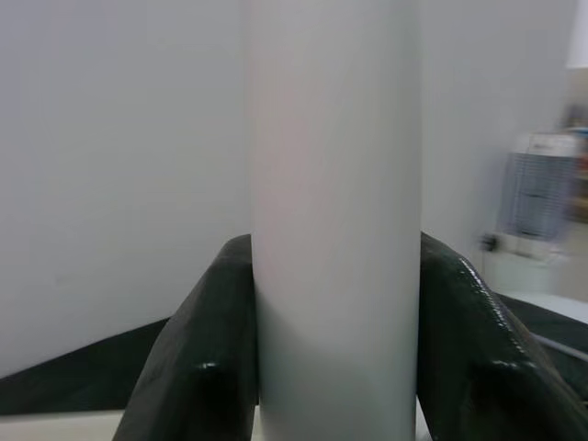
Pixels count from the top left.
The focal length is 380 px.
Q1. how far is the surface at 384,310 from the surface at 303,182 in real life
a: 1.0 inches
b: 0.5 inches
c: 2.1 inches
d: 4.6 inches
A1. a

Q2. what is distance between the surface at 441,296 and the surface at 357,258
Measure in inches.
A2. 0.7 inches

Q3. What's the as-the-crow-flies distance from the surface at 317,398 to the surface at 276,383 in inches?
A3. 0.3 inches

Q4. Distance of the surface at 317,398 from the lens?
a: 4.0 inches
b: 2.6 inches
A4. b

